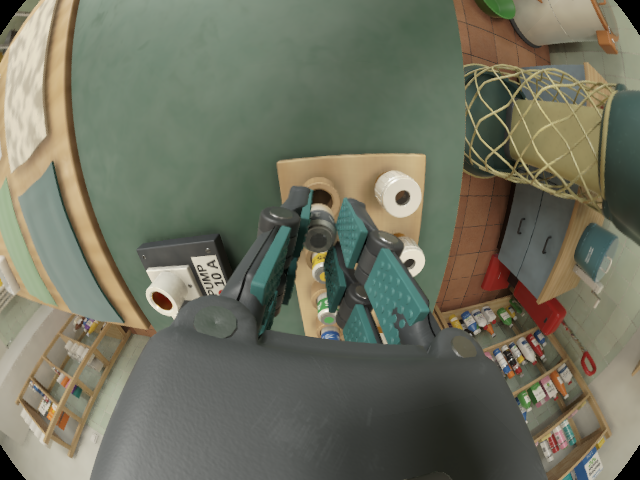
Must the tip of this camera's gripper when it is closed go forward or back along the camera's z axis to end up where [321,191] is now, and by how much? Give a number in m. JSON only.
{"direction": "forward", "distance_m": 0.077}

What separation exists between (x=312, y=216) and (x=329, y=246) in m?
0.021

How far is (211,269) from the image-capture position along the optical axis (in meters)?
0.230

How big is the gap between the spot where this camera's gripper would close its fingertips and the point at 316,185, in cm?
6.9

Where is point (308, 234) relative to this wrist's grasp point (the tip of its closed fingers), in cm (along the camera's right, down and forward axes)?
(-0.6, -0.5, 0.0)

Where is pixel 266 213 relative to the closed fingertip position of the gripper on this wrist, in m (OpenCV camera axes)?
(-0.019, -0.012, -0.046)

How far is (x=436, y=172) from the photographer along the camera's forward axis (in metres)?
0.207

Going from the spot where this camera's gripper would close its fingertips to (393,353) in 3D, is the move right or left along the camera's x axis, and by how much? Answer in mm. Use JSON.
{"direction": "right", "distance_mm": 17}

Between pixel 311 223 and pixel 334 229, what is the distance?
1.4cm

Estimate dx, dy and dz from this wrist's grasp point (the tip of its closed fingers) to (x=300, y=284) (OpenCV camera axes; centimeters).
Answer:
(-2.2, 4.9, 12.7)

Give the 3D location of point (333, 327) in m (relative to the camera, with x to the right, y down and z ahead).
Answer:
(0.016, 0.105, 0.261)

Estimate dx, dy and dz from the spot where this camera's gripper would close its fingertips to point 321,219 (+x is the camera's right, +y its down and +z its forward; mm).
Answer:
(1, -14, 2)

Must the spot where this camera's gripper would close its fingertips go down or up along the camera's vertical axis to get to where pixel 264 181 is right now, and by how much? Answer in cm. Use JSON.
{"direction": "up", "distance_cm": 5.8}

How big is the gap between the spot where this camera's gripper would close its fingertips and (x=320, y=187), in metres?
0.069

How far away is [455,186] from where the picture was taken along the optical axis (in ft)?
0.700

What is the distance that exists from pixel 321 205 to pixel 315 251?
3.6cm

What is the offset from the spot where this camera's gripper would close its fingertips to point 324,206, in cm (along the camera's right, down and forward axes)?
(0.4, -2.5, 2.4)

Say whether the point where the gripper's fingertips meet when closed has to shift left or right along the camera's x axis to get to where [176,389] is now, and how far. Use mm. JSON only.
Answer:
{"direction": "left", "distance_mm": 19}

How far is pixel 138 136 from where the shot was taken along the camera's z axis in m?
0.174

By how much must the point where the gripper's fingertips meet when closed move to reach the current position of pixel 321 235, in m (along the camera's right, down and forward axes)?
(0.001, -0.005, 0.000)
